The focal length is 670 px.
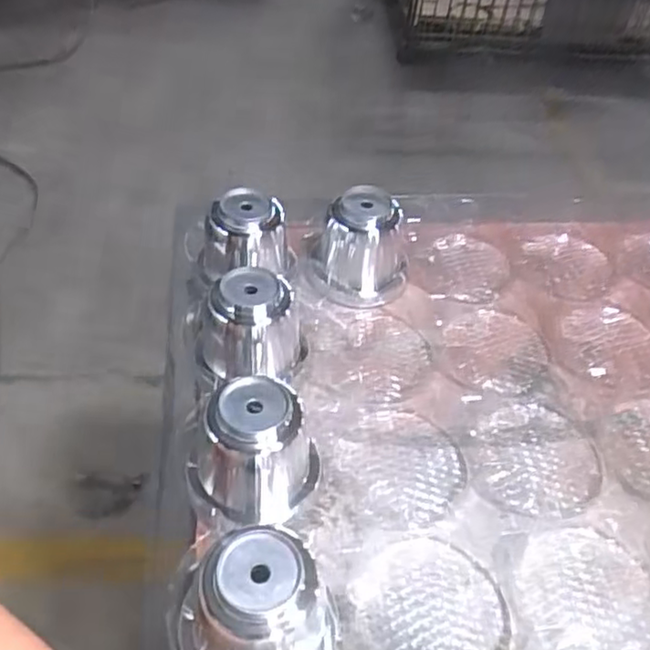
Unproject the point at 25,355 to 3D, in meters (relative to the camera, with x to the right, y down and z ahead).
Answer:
(-0.670, 0.068, 1.498)

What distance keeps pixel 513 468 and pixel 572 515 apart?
0.167 feet

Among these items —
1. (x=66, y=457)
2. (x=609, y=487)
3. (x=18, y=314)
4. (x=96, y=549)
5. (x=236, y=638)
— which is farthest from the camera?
(x=18, y=314)

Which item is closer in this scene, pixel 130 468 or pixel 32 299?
pixel 130 468

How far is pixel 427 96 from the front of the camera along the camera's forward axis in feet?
7.878

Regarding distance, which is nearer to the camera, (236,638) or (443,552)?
(236,638)

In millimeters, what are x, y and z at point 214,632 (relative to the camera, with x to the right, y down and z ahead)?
(-58, 161, 352)

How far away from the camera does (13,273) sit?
1630 mm

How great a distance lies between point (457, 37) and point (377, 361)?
2382 mm

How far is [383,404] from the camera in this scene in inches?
21.03

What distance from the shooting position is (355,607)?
1.371 feet

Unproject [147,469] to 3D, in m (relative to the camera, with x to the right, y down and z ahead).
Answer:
(-0.329, 0.268, 1.245)

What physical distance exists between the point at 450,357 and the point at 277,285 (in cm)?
16.9

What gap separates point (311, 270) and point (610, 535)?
12.59 inches

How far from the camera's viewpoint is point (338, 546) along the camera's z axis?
0.445m

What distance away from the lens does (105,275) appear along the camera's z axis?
5.369ft

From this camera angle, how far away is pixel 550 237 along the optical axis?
27.31 inches

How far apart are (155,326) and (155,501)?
491 mm

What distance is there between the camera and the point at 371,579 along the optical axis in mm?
430

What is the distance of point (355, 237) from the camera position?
58.6cm

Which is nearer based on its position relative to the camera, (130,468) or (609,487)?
(609,487)

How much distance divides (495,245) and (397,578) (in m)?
0.381

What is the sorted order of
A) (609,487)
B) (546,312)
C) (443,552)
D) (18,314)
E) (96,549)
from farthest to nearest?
(18,314)
(96,549)
(546,312)
(609,487)
(443,552)
